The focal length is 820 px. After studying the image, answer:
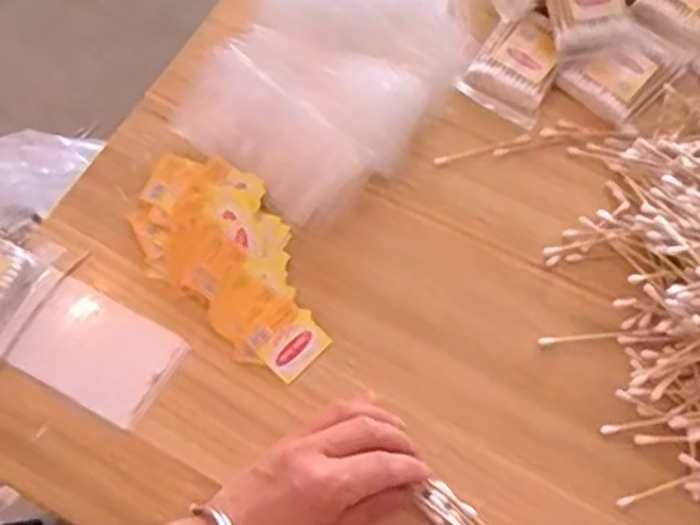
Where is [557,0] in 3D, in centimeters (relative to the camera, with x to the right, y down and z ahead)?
(14.0, -17.7, 55.3)

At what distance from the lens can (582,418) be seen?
0.477 metres

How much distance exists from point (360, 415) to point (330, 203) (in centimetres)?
14.3

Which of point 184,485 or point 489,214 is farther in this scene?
point 489,214

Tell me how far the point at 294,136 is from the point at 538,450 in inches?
9.50

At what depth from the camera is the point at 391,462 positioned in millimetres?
427

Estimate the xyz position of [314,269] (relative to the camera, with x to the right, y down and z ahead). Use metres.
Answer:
(-0.022, 0.004, 0.506)

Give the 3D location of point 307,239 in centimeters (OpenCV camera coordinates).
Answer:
(-2.7, -1.4, 51.3)

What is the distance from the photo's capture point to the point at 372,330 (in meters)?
0.499

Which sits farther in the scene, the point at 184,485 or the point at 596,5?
the point at 596,5

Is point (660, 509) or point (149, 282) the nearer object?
point (660, 509)

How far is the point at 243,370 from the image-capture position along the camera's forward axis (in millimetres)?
483

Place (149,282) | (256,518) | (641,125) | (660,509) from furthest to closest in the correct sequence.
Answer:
(641,125)
(149,282)
(660,509)
(256,518)

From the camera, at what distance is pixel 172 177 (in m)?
0.519

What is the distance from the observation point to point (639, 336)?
1.614 ft

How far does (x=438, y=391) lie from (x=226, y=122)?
215 mm

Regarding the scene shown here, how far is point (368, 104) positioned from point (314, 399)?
188 millimetres

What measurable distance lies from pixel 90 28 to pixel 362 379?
106.8 cm

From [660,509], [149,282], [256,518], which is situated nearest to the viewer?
[256,518]

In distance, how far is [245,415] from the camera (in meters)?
0.478

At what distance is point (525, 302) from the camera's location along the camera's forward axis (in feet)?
1.648

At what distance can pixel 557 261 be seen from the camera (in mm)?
511

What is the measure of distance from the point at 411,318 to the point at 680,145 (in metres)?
0.208
